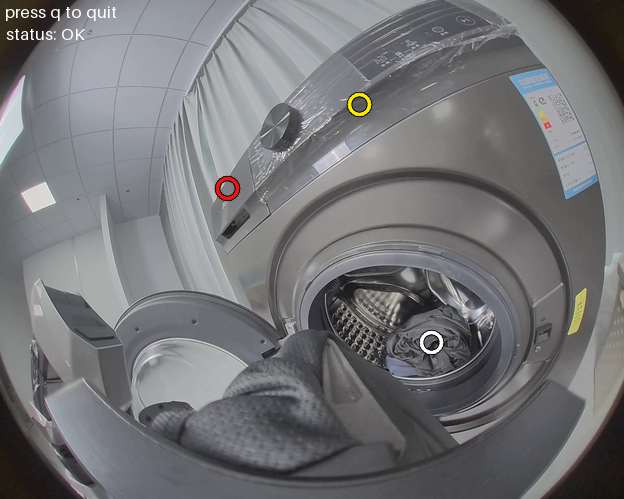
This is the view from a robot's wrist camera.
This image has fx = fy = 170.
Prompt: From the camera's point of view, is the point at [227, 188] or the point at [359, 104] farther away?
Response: the point at [227, 188]

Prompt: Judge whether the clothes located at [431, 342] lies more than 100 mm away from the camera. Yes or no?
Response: yes

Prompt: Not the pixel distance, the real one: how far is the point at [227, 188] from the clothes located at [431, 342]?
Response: approx. 521 mm

